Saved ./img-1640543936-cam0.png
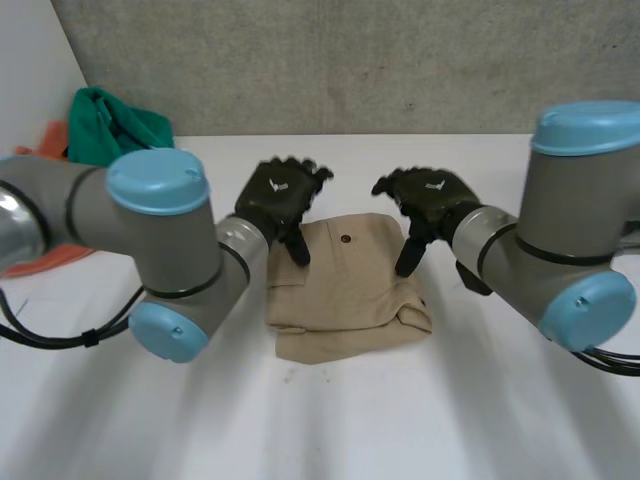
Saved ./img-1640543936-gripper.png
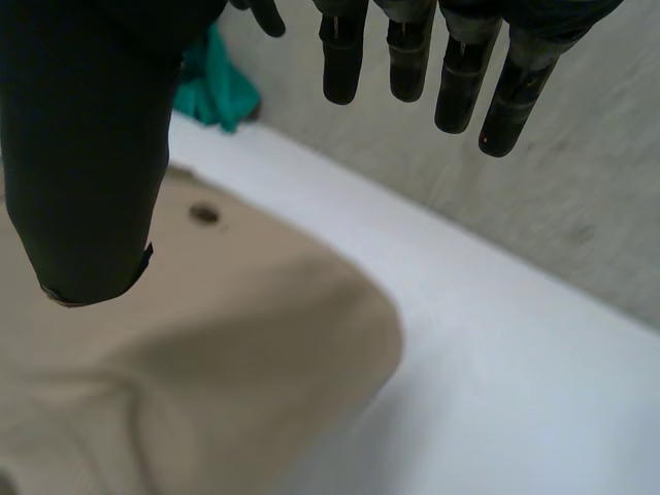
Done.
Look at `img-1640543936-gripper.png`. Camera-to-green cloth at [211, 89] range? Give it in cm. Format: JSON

{"result_cm": 76.2}

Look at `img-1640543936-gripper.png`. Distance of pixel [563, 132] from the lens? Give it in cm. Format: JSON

{"result_cm": 53.5}

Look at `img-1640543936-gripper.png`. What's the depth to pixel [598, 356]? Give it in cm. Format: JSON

{"result_cm": 40.5}

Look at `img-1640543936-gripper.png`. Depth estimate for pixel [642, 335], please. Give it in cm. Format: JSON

{"result_cm": 49.5}

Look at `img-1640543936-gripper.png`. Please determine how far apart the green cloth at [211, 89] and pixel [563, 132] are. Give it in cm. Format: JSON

{"result_cm": 59.4}

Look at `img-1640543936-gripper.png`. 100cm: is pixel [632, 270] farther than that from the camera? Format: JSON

{"result": false}

